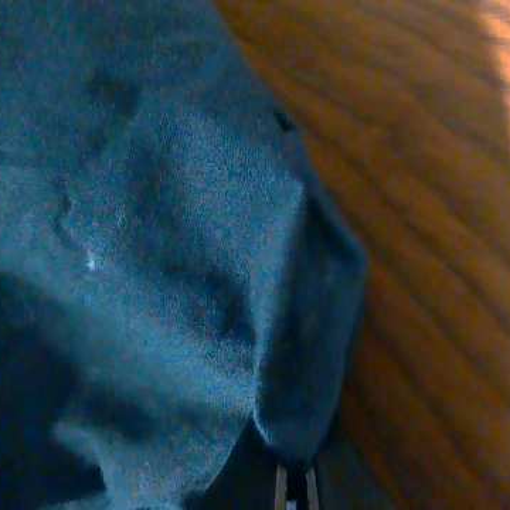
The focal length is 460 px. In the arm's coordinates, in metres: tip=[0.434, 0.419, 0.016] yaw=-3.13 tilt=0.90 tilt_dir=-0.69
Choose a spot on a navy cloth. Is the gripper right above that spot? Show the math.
Navy cloth: pixel (105, 268)
Where the gripper would land: (351, 405)
Gap right in the picture ~ -0.059 m
Gap up in the picture ~ 0.034 m
Picture right, in the arm's axes = (cos(yaw), sin(yaw)) = (cos(-3.13), sin(-3.13)) = (-1.000, -0.012)
Picture up, in the arm's axes = (-sin(yaw), cos(yaw)) = (0.012, -1.000)
Move = gap right * picture right + gap up * picture up = -0.059 * (-1.000, -0.012) + 0.034 * (0.012, -1.000) = (0.059, -0.033) m
Target = tip + move = (0.434, 0.419) + (0.059, -0.033) = (0.493, 0.386) m
Distance to move = sqrt(0.059**2 + (-0.033)**2) = 0.068 m
Lined up (within 0.02 m)? 0.068 >= 0.02, so no
